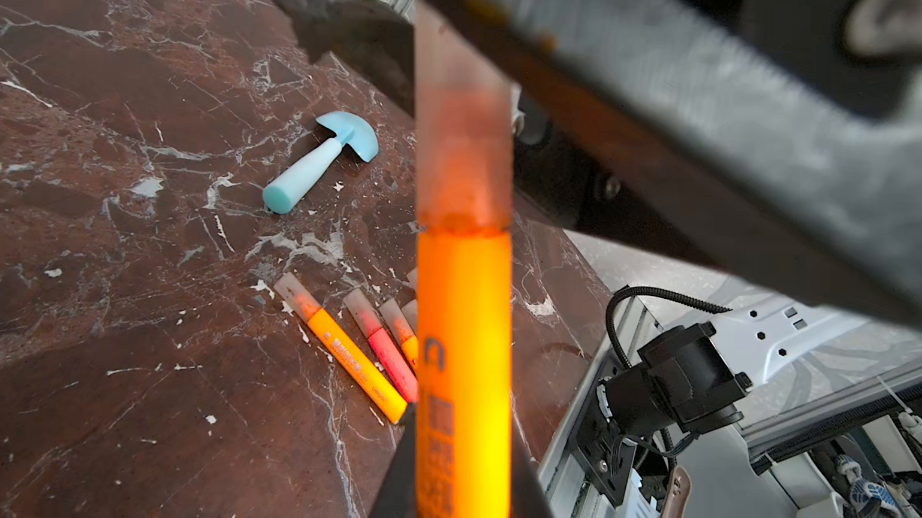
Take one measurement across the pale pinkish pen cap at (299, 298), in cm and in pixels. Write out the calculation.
True size ≈ 3.5 cm
Edge pixels: (280, 277), (313, 314)
Size in the image = √((313 - 280)² + (314 - 277)²) = 50 px
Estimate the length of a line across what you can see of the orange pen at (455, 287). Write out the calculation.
True size ≈ 1.3 cm
Edge pixels: (420, 287), (510, 287)
Size in the image = 510 - 420 = 90 px
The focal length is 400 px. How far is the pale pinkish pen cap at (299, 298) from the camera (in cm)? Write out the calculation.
Distance from the camera = focal length · true size / size in the image = 400 · 3.5 / 50 = 28.0 cm
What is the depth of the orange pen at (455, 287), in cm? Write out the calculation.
Distance from the camera = focal length · true size / size in the image = 400 · 1.3 / 90 = 5.8 cm
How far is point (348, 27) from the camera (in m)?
0.073
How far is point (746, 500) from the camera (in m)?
0.551
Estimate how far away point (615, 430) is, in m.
0.434
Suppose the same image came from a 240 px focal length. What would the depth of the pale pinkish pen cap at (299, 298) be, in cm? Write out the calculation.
Distance from the camera = focal length · true size / size in the image = 240 · 3.5 / 50 = 16.8 cm
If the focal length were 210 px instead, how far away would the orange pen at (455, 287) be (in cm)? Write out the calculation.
Distance from the camera = focal length · true size / size in the image = 210 · 1.3 / 90 = 3.0 cm
